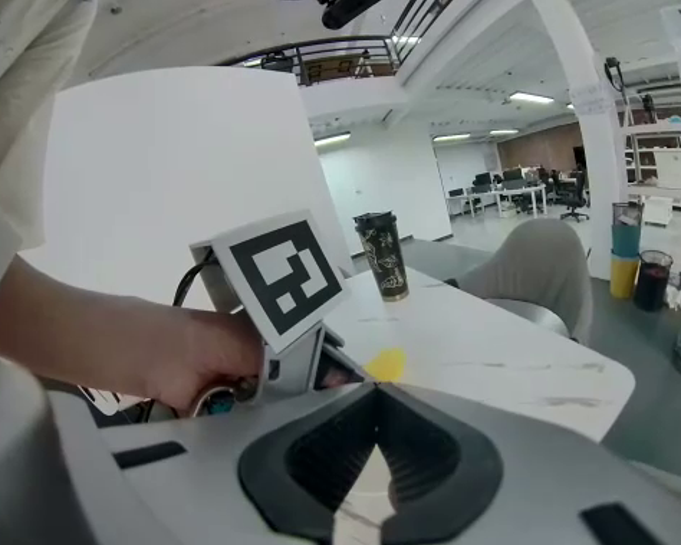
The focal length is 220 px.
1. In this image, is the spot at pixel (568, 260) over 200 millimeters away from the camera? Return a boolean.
true
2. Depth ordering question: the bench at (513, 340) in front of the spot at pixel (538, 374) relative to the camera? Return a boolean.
false
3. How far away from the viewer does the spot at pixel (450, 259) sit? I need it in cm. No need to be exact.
The spot at pixel (450, 259) sits about 274 centimeters away.
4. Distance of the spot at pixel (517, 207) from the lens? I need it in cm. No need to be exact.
379 centimeters from the camera.
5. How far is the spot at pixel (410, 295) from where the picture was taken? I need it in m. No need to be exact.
0.46 meters or so.
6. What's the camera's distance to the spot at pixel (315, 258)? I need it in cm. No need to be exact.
Close to 13 centimeters.
